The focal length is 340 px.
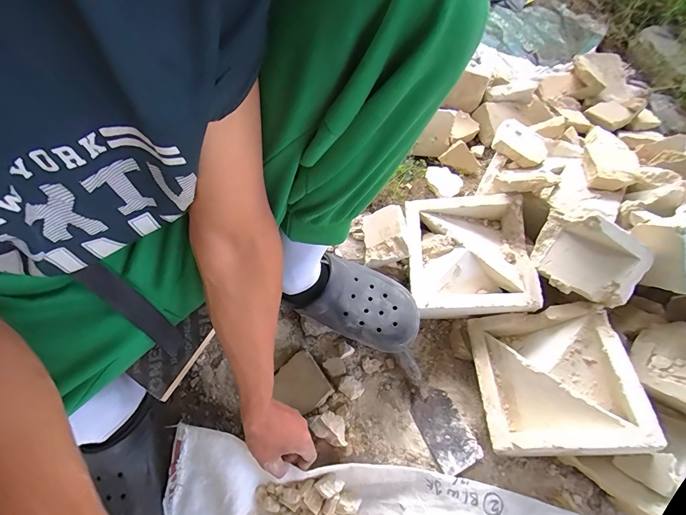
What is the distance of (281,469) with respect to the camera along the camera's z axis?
1.485 feet

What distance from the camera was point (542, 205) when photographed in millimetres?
620

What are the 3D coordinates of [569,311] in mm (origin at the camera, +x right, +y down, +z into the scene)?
(352, 84, 528)

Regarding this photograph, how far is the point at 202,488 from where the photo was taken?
0.498m

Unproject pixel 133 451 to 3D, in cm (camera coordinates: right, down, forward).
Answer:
(-28.9, 26.8, 46.7)

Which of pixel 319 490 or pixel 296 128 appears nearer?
pixel 296 128

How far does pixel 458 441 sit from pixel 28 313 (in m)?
0.573

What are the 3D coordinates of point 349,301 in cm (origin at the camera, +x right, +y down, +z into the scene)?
(1.0, 6.5, 50.0)

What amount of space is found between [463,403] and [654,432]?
232 mm

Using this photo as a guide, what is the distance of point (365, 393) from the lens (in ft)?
1.854

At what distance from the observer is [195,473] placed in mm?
501

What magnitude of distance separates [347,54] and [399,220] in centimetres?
40.7

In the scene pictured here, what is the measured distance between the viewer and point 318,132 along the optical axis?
23.9cm

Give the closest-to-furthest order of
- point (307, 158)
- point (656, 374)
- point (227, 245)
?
point (307, 158) → point (227, 245) → point (656, 374)

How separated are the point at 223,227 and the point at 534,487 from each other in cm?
59.4

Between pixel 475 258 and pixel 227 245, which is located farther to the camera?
pixel 475 258

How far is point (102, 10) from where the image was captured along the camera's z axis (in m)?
0.143

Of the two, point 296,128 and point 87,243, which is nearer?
point 296,128

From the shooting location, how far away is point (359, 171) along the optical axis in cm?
28.8

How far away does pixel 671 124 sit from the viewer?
33.17 inches

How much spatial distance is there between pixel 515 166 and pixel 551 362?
0.374 metres

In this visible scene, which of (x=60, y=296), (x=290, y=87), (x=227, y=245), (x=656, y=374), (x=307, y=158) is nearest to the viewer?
(x=290, y=87)

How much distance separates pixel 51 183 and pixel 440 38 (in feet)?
0.843
